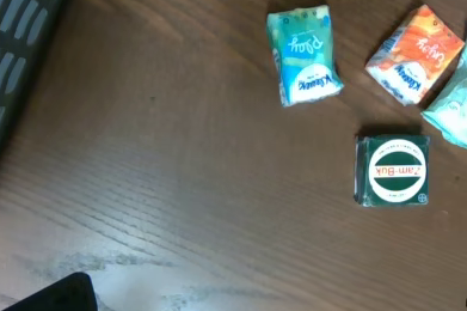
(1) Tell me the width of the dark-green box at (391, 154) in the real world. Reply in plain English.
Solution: A gripper closing on the dark-green box at (391, 154) needs an opening of about 66 mm.
